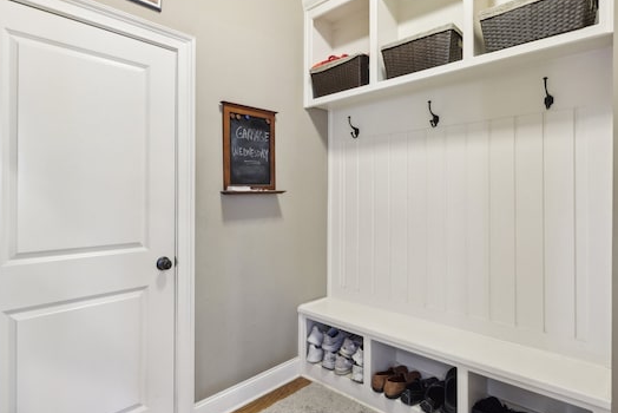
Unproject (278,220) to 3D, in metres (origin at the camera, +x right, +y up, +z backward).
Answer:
(-0.19, -0.09, -2.34)

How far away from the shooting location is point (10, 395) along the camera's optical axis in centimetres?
144

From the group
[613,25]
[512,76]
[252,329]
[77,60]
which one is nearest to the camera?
[613,25]

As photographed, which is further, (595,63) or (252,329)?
(252,329)

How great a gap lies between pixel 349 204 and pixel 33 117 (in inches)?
70.9

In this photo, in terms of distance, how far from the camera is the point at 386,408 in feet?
6.74

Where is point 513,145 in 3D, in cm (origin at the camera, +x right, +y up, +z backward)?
(104, 31, -184)

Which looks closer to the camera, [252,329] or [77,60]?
[77,60]

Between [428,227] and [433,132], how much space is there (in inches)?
21.9

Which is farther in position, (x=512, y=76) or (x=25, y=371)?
(x=512, y=76)

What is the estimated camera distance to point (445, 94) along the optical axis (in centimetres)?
206

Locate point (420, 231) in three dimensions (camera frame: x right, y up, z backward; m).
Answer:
(0.67, -0.15, -2.19)

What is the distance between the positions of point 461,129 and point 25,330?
7.35ft

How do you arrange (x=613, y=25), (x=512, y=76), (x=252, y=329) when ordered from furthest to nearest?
(x=252, y=329)
(x=512, y=76)
(x=613, y=25)

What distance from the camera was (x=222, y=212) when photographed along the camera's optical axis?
2044 millimetres

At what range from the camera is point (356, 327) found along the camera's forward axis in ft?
7.03

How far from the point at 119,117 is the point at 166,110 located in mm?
225

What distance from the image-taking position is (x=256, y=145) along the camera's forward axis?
85.1 inches

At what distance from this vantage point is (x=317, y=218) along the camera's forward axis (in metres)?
2.60

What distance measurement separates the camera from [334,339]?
7.88ft

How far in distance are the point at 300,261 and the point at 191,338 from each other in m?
0.85

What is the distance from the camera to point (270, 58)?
2.25 meters

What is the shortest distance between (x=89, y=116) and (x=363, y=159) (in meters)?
1.59
